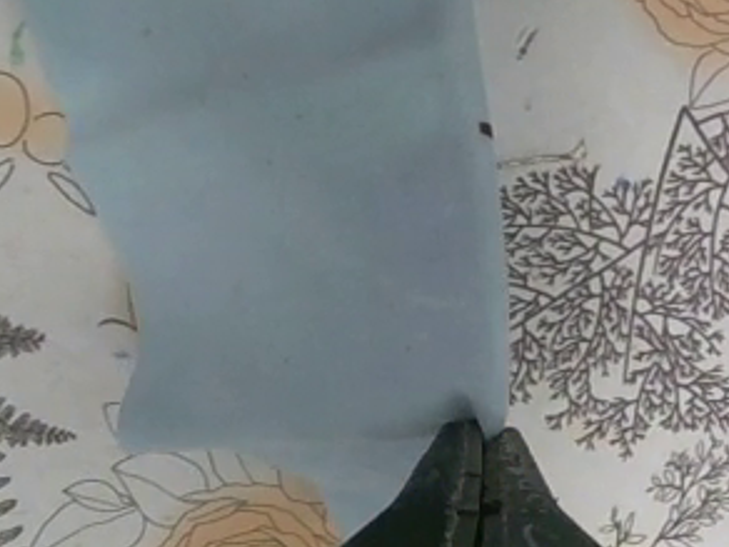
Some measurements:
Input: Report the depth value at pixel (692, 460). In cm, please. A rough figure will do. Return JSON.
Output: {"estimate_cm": 18}
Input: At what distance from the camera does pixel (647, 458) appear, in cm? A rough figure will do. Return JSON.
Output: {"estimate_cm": 18}
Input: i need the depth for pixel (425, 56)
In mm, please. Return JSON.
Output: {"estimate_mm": 150}
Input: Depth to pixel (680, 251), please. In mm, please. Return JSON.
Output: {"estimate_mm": 167}
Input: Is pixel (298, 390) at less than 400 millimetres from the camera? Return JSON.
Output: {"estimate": true}
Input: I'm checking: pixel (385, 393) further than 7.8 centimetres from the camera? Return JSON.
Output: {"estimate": true}
